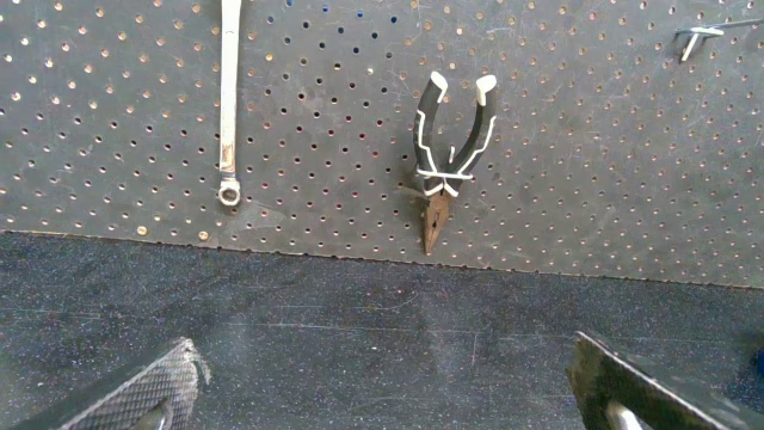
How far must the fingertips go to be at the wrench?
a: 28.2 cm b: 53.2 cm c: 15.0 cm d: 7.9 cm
a
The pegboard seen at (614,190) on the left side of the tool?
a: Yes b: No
b
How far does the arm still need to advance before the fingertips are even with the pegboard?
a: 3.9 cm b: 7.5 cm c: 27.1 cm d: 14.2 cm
c
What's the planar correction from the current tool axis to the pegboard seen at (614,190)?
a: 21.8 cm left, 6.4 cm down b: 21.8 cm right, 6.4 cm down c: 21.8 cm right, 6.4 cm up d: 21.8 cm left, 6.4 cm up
b
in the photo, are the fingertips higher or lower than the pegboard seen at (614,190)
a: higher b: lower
b
